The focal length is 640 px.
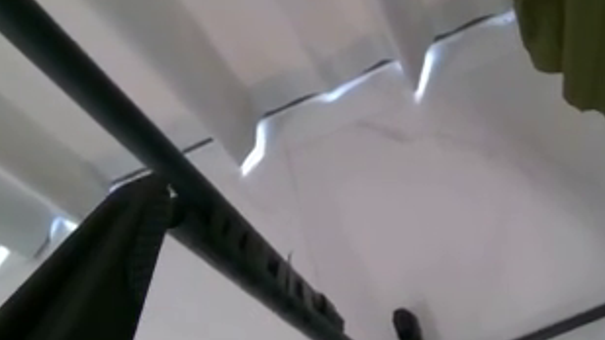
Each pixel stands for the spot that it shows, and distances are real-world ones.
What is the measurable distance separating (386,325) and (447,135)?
0.408 m

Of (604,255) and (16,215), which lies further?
(16,215)

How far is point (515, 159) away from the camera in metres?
1.190

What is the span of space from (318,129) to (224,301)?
42.4 centimetres

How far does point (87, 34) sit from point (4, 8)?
0.915 m

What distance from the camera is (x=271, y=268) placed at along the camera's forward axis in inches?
19.98

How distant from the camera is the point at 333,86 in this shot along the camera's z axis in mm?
1446

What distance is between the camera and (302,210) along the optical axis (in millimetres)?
1322

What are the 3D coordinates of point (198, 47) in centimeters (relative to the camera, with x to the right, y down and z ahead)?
(-19.5, -23.4, 126.6)

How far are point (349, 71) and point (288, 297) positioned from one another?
0.956 metres

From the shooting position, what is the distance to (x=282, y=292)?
52.4 centimetres

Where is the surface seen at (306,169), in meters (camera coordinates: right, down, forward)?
(0.013, 0.001, 1.371)

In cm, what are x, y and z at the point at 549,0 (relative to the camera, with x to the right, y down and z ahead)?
(21.9, -15.0, 55.2)

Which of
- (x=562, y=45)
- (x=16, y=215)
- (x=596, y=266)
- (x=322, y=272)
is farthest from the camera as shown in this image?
(x=16, y=215)

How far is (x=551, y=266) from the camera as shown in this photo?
3.463 ft

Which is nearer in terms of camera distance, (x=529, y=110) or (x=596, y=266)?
(x=596, y=266)

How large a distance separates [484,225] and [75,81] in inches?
37.07

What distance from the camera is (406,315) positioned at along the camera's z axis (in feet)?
3.575

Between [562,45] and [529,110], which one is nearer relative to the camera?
[562,45]

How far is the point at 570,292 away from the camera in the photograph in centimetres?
102.0

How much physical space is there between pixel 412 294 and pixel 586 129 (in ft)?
1.484

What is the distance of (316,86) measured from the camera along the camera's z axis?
1441mm

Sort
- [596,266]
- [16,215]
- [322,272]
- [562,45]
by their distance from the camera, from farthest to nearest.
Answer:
[16,215]
[322,272]
[596,266]
[562,45]
